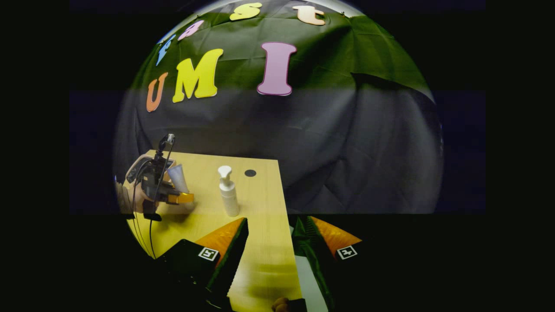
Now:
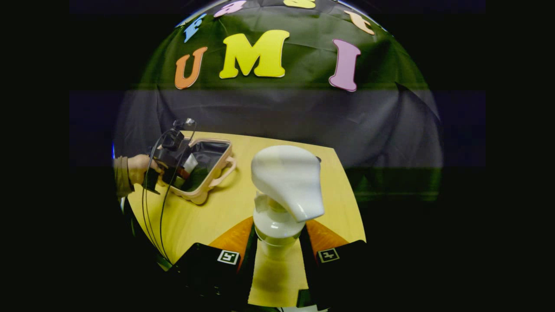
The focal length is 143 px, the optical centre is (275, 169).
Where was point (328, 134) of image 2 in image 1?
[270, 145]
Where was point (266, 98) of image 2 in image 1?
[205, 117]
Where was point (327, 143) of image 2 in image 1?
[271, 155]
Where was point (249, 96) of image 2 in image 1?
[191, 116]
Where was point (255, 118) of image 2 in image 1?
[199, 137]
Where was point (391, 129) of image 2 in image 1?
[345, 131]
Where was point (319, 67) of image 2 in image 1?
[247, 77]
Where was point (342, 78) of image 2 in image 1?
[272, 83]
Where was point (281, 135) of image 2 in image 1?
[224, 151]
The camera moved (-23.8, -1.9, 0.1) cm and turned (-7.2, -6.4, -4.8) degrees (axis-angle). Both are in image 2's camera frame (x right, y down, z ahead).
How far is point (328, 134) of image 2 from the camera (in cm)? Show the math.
Same point in image 1: (270, 145)
Lens distortion: too large to triangulate
Depth by eye: about 77.7 cm
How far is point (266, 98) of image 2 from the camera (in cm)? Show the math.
Same point in image 1: (205, 117)
Lens distortion: too large to triangulate
Depth by eye: about 66.7 cm
